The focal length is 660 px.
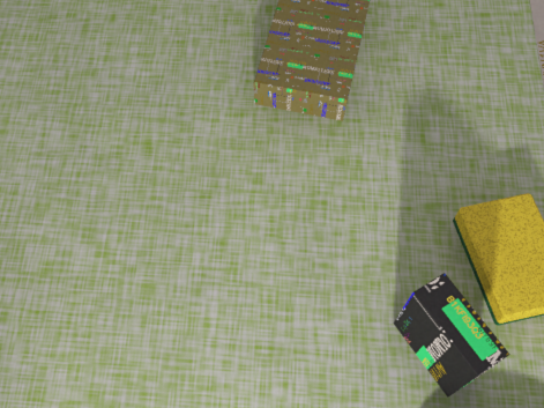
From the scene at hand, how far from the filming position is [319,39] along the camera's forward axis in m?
0.67

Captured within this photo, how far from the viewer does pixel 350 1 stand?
0.69m

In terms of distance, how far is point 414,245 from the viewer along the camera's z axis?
0.61 meters

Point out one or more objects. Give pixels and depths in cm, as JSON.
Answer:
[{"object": "box", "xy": [315, 36], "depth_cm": 67.0}, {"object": "sponge", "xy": [514, 259], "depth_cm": 57.9}]

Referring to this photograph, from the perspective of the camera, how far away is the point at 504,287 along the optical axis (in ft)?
1.86

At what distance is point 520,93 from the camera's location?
687 millimetres

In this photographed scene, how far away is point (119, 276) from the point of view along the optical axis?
0.59 metres

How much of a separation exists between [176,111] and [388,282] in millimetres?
270

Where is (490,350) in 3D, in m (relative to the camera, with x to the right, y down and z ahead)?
(0.155, 0.105, 0.485)

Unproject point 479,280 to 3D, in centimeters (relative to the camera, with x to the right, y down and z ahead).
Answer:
(18.0, 6.6, 59.1)

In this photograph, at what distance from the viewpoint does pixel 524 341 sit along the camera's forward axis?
1.883 ft

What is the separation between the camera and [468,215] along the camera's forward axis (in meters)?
0.60

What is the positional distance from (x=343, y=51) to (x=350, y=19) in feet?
0.14
